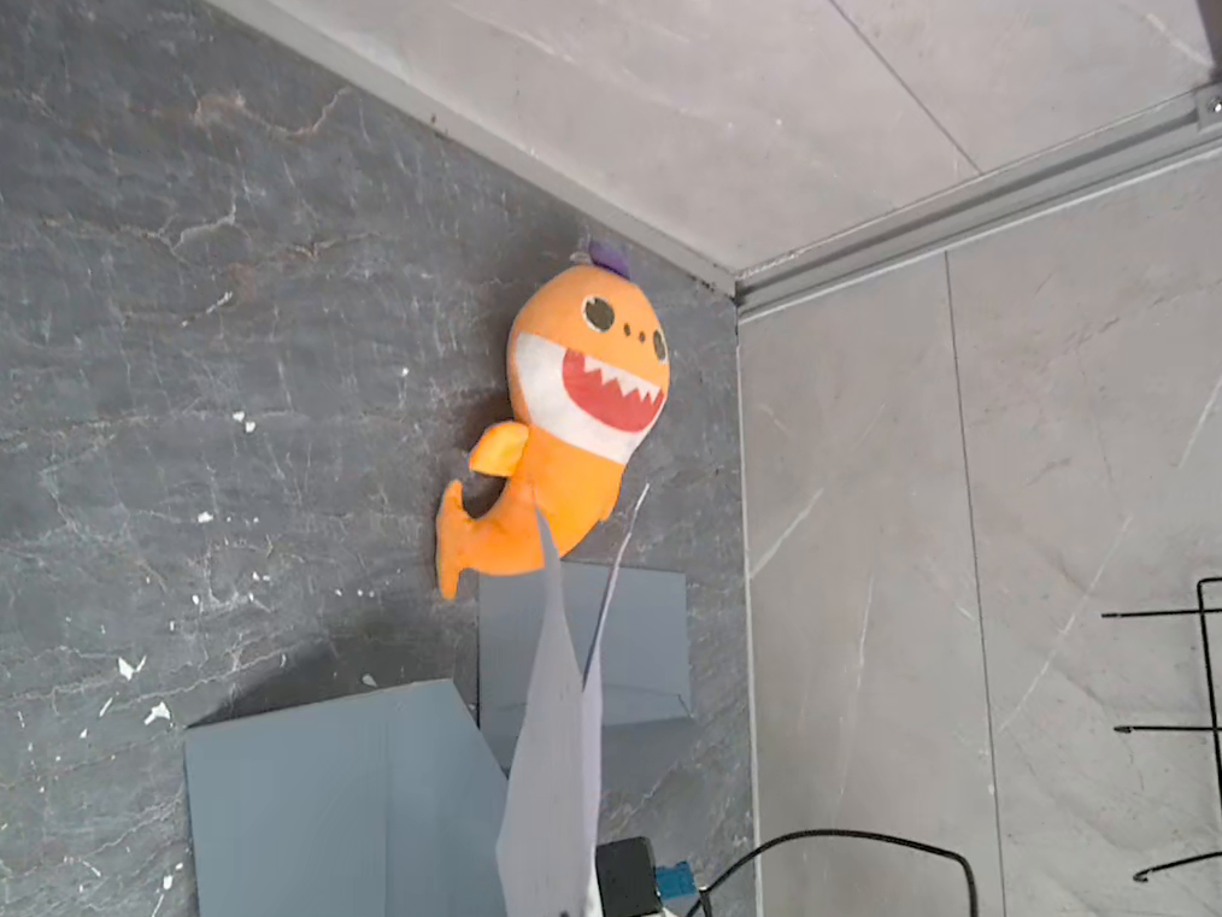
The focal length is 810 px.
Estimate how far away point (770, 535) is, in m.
0.837
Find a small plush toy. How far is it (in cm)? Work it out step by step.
Pixel: (583, 339)
Endpoints: (502, 574), (627, 268)
Size in the image = sqrt((627 - 502)^2 + (574 - 268)^2) = 331 px
Real size: about 20.6 cm
Distance from the camera = focal length * real size / size in the image = 810 * 20.6 / 331 = 50.4 cm
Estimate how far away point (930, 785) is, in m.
0.695
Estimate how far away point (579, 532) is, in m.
0.531
